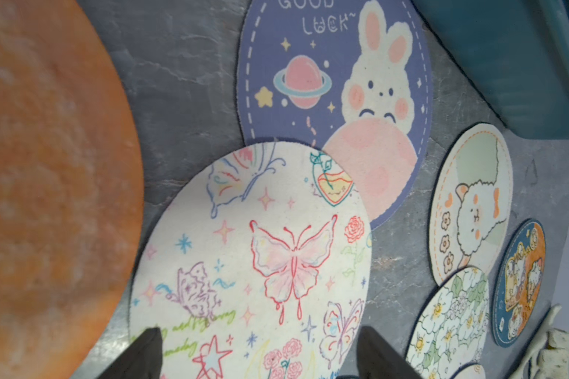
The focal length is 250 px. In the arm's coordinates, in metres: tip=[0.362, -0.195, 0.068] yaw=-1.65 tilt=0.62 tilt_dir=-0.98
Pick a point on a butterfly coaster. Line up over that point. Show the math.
Butterfly coaster: pixel (252, 270)
Going straight down, the gripper lands at: (208, 290)
Offset right in the picture ≈ 0.028 m
Offset up in the picture ≈ 0.006 m
Picture right, in the arm's axes = (cos(yaw), sin(yaw)) = (cos(-1.65), sin(-1.65)) = (-0.079, -0.997)
Picture up, in the arm's axes = (-sin(yaw), cos(yaw)) = (0.997, -0.079)
Move = offset right * picture right + offset up * picture up = 0.028 * (-0.079, -0.997) + 0.006 * (0.997, -0.079) = (0.004, -0.028) m
Target = tip + move = (0.362, -0.195) + (0.004, -0.028) = (0.366, -0.223) m
Length of the move = sqrt(0.004^2 + (-0.028)^2) = 0.028 m
Already lined up (within 0.02 m)? 0.028 >= 0.02, so no
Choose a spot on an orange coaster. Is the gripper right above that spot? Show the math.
Orange coaster: pixel (11, 213)
Going straight down, the gripper lands at: (208, 290)
Offset right in the picture ≈ -0.077 m
Offset up in the picture ≈ 0.047 m
Picture right, in the arm's axes = (cos(yaw), sin(yaw)) = (cos(-1.65), sin(-1.65)) = (-0.079, -0.997)
Picture up, in the arm's axes = (-sin(yaw), cos(yaw)) = (0.997, -0.079)
Move = offset right * picture right + offset up * picture up = -0.077 * (-0.079, -0.997) + 0.047 * (0.997, -0.079) = (0.053, 0.073) m
Target = tip + move = (0.362, -0.195) + (0.053, 0.073) = (0.415, -0.122) m
Length of the move = sqrt(0.053^2 + 0.073^2) = 0.090 m
Lined up (within 0.02 m)? 0.090 >= 0.02, so no
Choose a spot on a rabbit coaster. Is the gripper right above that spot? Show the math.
Rabbit coaster: pixel (337, 80)
Going straight down, the gripper lands at: (208, 290)
Offset right in the picture ≈ 0.086 m
Offset up in the picture ≈ 0.117 m
Picture right, in the arm's axes = (cos(yaw), sin(yaw)) = (cos(-1.65), sin(-1.65)) = (-0.079, -0.997)
Picture up, in the arm's axes = (-sin(yaw), cos(yaw)) = (0.997, -0.079)
Move = offset right * picture right + offset up * picture up = 0.086 * (-0.079, -0.997) + 0.117 * (0.997, -0.079) = (0.110, -0.095) m
Target = tip + move = (0.362, -0.195) + (0.110, -0.095) = (0.472, -0.290) m
Length of the move = sqrt(0.110^2 + (-0.095)^2) = 0.145 m
Lined up (within 0.02 m)? 0.145 >= 0.02, so no
